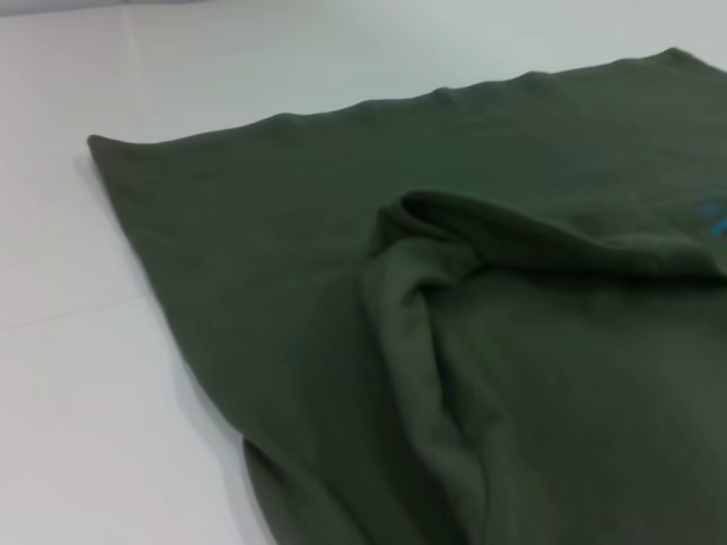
How far does the camera sit from the point at 19,475? 243 millimetres
How far away does the point at 138,87 sit from the point where this was shot? 571 millimetres
Which one's further back, the point at 624,154 or the point at 56,262? The point at 624,154
